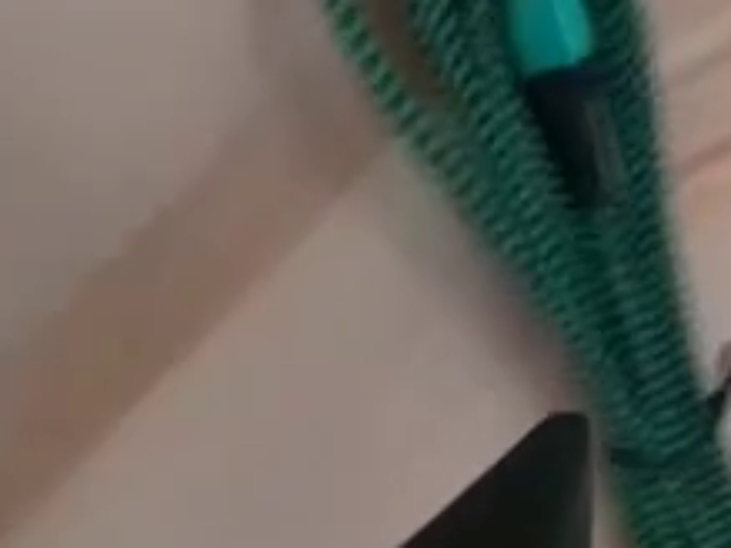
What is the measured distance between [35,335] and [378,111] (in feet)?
0.145

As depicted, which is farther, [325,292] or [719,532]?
[719,532]

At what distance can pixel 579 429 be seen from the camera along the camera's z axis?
3.86 inches

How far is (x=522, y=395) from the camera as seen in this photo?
14.2 centimetres

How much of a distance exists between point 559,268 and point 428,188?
0.019m

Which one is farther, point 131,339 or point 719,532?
point 719,532

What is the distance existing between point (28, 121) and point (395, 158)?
0.129ft

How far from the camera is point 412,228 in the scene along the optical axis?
13.4 centimetres

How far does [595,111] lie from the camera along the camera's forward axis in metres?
0.130

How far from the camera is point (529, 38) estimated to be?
12.7cm

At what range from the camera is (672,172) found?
14.9 cm

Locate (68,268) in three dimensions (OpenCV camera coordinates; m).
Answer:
(-0.029, 0.000, 0.120)

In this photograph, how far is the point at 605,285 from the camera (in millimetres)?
136

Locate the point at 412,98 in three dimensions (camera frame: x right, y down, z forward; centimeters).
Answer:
(0.6, -2.1, 12.9)

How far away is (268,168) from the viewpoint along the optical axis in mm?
127

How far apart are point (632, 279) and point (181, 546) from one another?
2.46 inches

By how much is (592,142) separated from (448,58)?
2.0cm

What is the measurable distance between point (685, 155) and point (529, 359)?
3.7cm

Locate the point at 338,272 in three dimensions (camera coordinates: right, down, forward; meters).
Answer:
(-0.002, 0.000, 0.131)

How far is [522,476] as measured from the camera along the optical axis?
0.289 ft
